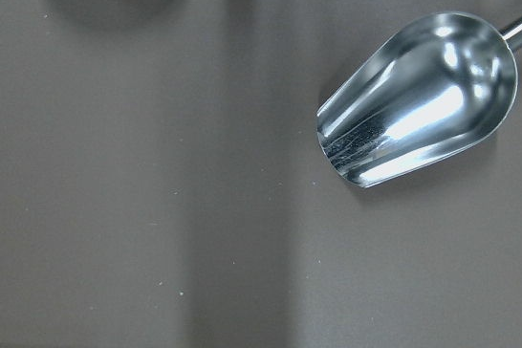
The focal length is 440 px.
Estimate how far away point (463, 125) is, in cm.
31.6
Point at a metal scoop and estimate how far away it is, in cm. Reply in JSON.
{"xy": [434, 91], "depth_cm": 31.9}
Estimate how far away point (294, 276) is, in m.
0.356
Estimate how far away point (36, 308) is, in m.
0.378
